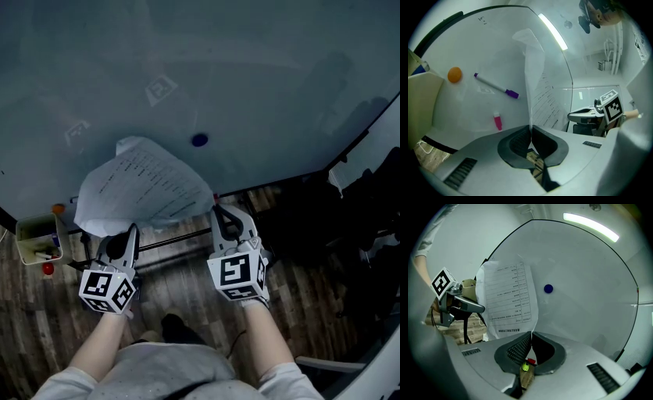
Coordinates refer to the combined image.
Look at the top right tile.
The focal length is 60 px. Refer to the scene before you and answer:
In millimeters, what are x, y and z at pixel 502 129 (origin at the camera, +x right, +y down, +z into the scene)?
(-70, 79, 124)

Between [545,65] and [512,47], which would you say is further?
[545,65]

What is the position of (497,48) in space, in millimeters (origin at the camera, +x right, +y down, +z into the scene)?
(-86, -127, 110)

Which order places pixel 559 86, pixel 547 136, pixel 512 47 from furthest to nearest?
pixel 559 86, pixel 512 47, pixel 547 136

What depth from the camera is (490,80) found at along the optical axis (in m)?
0.108

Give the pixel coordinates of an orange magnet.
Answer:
[455,75]

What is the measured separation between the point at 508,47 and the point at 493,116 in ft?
0.620

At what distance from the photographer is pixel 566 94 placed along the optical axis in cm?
57.9

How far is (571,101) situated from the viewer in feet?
2.648

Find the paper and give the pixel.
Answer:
(534,88)

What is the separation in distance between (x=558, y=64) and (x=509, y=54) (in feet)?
1.373

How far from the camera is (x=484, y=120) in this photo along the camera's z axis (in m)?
0.098

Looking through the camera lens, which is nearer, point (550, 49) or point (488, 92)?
point (488, 92)

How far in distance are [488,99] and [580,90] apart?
275.8 cm

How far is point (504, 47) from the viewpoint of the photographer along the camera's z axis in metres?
0.122

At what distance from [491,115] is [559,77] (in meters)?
0.461

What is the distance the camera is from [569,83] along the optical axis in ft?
2.325

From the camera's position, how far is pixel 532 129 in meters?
0.093

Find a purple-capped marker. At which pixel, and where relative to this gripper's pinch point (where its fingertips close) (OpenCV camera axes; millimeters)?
(496, 86), offset (-84, -78, 7)

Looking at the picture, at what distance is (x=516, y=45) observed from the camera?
0.146 metres
